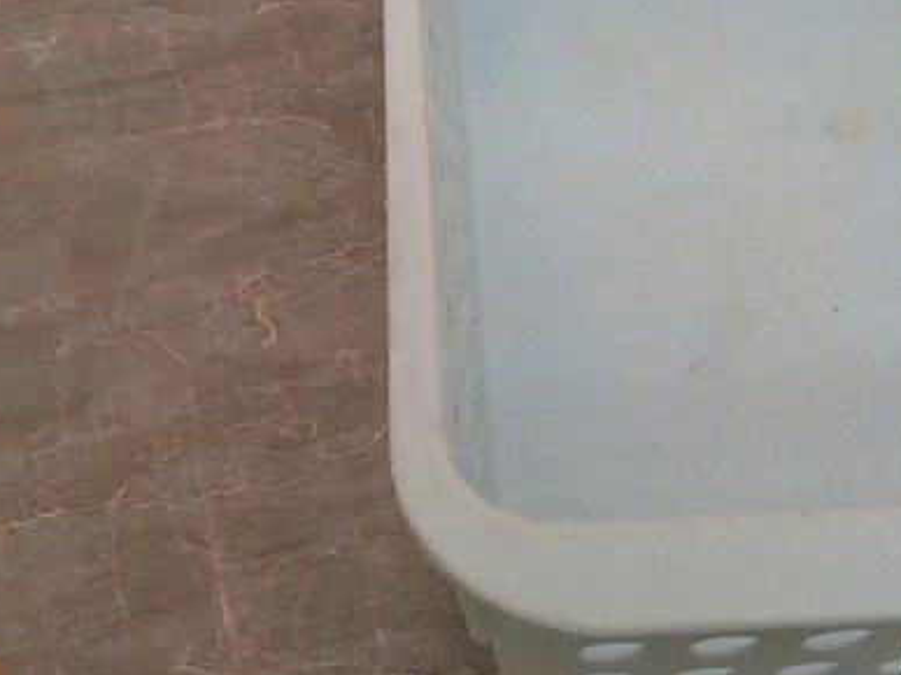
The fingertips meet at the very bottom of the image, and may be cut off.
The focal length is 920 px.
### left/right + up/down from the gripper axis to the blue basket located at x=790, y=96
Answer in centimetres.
right 8.8 centimetres; up 2.4 centimetres

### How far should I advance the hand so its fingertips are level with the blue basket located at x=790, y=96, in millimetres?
172 millimetres

